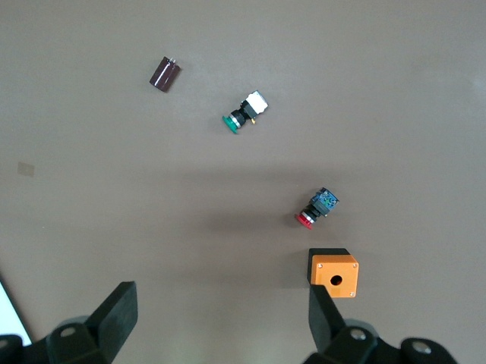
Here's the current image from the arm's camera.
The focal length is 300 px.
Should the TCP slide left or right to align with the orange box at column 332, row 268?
Right
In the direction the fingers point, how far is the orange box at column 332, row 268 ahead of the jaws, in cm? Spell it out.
Thirty-six centimetres
